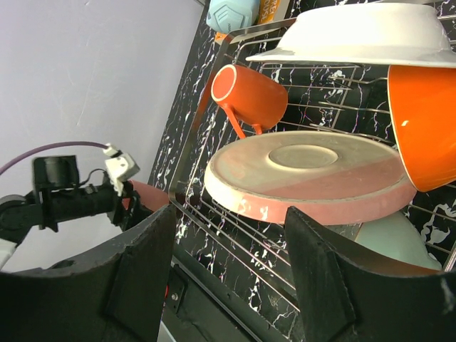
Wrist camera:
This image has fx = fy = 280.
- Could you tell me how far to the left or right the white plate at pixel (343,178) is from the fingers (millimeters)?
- 97 mm to the right
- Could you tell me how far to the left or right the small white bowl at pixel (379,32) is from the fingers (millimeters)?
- 111 mm to the right
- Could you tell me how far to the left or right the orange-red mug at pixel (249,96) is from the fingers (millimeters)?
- 30 mm to the right
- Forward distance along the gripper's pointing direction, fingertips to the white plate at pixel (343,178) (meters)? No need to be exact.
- 0.07 m
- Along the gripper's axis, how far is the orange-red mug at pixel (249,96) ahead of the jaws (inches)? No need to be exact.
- 10 in
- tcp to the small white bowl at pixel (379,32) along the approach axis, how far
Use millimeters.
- 127 mm
